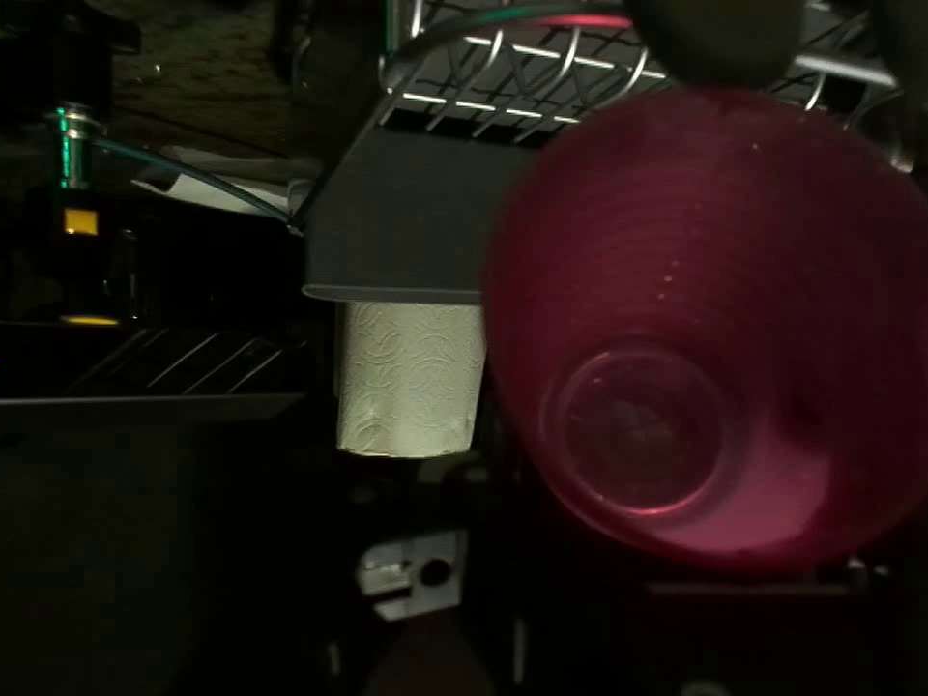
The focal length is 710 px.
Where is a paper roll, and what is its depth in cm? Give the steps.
Pixel: (412, 344)
Edges: (340, 377), (480, 384)
Size in pixels = √((480 − 340)² + (384 − 377)²) = 140 px
True size ≈ 12.9 cm
Depth = focal length × true size ÷ size in pixels = 710 × 12.9 ÷ 140 = 65.4 cm
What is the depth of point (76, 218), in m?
0.252
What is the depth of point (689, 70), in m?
0.120
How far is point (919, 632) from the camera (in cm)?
7.6
